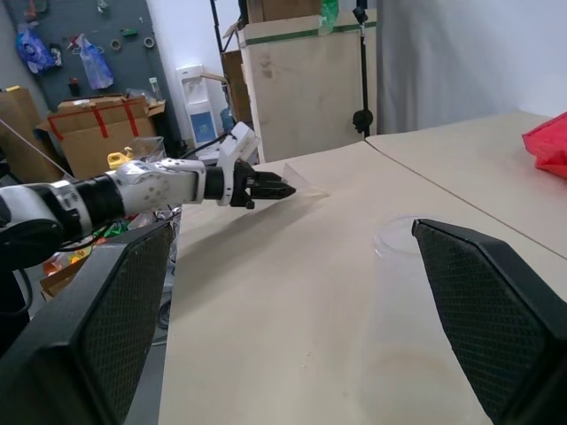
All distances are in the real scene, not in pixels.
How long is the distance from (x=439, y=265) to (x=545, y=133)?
0.556 metres

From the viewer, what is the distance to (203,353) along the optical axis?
11.69 inches

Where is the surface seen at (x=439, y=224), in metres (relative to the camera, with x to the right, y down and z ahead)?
(0.044, 0.003, 0.095)

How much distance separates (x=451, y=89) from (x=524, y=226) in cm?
74.4

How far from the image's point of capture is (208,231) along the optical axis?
483mm

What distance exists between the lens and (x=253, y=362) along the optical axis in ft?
0.922

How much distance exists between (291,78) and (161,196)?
2.478 ft

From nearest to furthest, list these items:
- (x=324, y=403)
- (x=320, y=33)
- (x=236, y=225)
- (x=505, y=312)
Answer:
(x=505, y=312) < (x=324, y=403) < (x=236, y=225) < (x=320, y=33)

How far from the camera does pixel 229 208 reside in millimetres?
540

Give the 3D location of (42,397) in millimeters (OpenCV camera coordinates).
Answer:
(-36, 28, 53)

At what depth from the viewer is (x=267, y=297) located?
350mm

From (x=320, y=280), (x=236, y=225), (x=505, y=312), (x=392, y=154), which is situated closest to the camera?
(x=505, y=312)

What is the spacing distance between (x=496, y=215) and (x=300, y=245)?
0.246 meters

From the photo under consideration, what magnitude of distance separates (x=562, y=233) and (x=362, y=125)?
0.792 meters

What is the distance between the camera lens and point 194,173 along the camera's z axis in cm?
44.0

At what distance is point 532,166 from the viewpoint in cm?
54.4

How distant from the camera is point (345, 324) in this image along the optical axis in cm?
30.1

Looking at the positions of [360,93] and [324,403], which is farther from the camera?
[360,93]

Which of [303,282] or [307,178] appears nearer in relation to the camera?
[303,282]

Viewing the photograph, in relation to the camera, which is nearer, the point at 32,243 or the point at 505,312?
the point at 505,312

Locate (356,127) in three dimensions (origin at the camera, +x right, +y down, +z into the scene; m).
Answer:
(0.254, -0.277, 1.128)

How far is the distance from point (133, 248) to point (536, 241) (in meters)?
0.428

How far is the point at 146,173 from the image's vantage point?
15.65 inches
